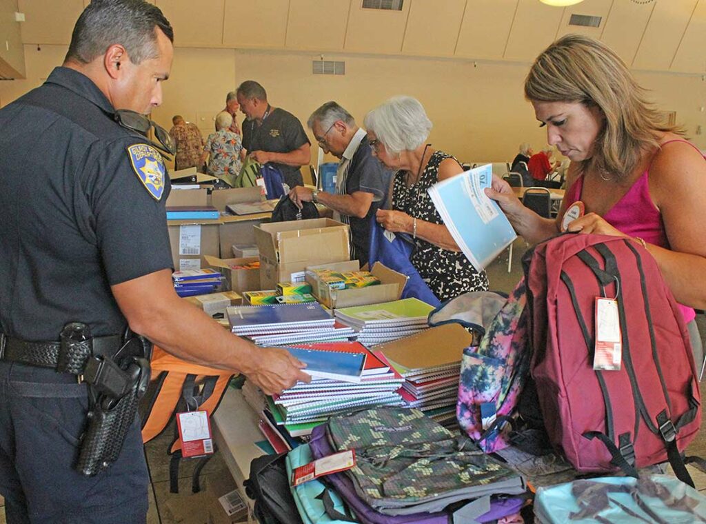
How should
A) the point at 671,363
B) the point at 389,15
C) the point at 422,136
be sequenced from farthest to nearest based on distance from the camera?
the point at 389,15 > the point at 422,136 > the point at 671,363

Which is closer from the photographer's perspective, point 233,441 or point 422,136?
point 233,441

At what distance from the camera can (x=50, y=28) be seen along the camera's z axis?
9492mm

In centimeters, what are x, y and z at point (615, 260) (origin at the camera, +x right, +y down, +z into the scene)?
(47, 0, 107)

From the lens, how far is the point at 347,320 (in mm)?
1666

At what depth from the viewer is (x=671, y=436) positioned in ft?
3.53

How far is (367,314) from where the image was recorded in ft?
5.54

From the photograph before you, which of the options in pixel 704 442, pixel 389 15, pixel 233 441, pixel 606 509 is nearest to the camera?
pixel 606 509

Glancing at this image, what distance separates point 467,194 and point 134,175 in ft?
3.03

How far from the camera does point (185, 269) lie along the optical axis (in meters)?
2.95

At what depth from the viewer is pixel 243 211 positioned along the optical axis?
3.48 m

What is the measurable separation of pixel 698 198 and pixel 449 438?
70 cm

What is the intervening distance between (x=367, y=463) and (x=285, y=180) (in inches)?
148

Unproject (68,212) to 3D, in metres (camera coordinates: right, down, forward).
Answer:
(-0.52, -0.09, 1.09)

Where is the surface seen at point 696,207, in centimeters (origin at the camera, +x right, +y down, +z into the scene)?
(70, -11, 120)

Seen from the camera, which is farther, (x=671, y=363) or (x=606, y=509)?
(x=671, y=363)

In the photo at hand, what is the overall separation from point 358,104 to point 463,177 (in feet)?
35.6

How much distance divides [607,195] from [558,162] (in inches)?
471

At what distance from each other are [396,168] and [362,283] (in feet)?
2.27

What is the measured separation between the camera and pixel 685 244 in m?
1.22

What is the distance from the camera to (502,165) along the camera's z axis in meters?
9.81

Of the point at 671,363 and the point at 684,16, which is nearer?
the point at 671,363

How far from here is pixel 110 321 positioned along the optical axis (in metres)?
1.21
